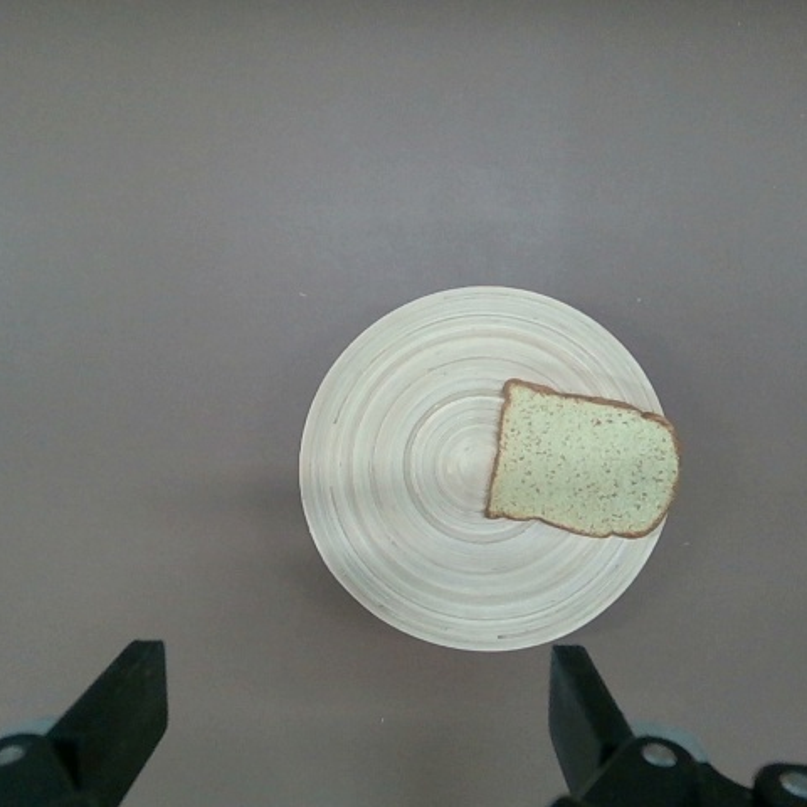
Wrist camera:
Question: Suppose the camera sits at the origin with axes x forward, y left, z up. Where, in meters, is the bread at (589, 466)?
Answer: [0.511, -0.147, -0.044]

